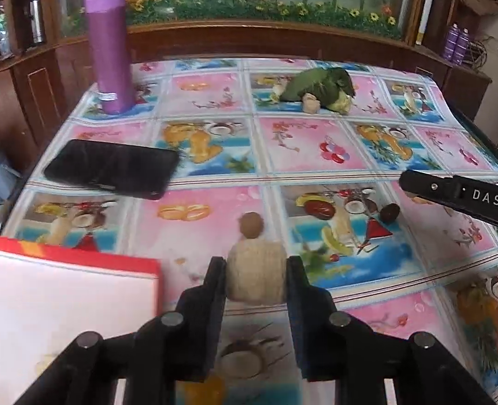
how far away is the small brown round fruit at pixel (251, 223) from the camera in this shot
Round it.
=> 10 in
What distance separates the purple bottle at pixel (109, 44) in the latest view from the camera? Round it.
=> 13 in
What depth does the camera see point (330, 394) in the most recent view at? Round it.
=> 7 in
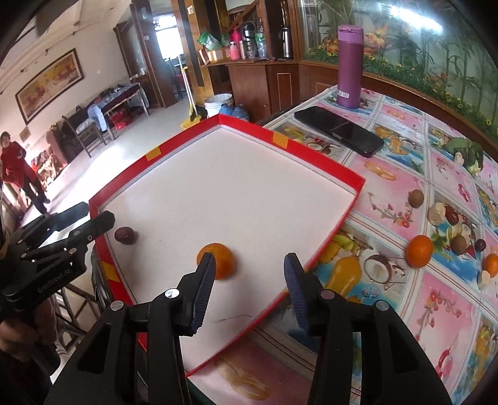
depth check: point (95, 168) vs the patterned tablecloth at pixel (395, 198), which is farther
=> point (95, 168)
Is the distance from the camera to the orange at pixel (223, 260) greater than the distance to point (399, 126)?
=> nope
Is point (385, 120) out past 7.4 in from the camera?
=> yep
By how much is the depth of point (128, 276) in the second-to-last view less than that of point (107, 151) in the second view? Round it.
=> 83 in
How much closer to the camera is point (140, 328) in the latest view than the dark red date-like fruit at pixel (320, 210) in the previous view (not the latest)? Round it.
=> 9 in
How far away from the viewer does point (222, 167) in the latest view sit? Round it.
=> 10 in
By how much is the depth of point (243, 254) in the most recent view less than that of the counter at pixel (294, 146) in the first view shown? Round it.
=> 8 in
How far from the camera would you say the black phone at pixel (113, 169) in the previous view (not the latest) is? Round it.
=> 12 in
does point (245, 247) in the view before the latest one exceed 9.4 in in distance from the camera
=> nope
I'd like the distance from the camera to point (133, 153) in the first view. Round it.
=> 13 in
